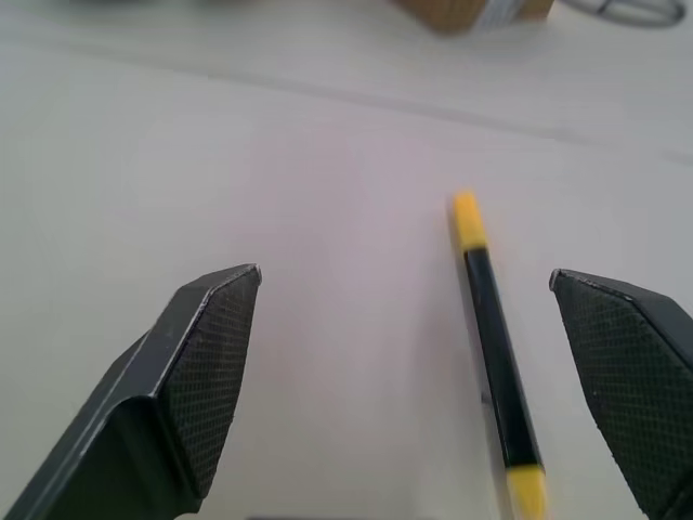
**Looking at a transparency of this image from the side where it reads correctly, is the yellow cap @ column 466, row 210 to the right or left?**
Right.

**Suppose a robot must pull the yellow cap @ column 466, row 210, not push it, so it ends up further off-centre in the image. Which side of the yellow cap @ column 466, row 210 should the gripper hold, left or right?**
Right.

